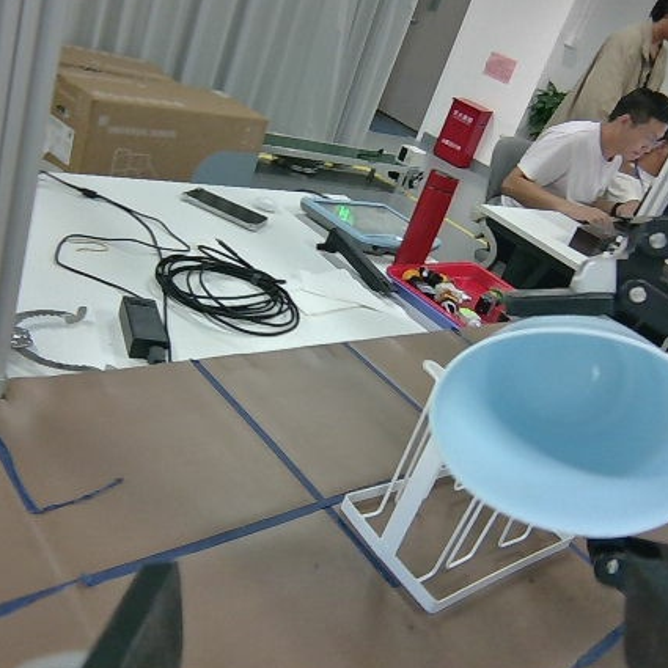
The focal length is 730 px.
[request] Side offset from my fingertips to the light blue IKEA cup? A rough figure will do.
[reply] 64 millimetres to the right, roughly.
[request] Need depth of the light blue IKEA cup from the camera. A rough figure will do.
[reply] Estimated at 264 millimetres.
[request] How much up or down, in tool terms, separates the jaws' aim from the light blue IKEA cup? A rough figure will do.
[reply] About 5 millimetres up.
